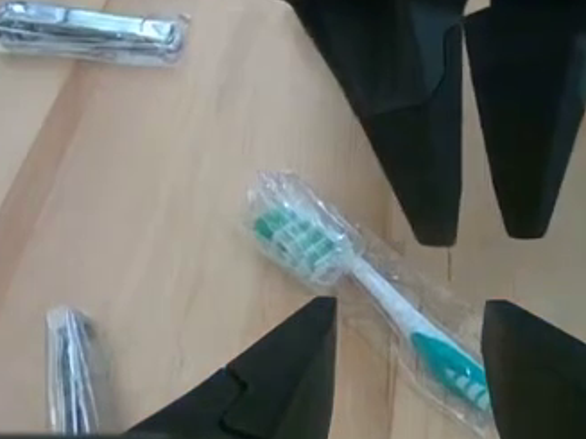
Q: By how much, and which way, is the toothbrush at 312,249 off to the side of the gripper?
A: 2.8cm left
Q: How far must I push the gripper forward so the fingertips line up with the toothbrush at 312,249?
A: Around 8.0cm
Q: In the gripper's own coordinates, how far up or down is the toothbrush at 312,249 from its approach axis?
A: 2.0cm down
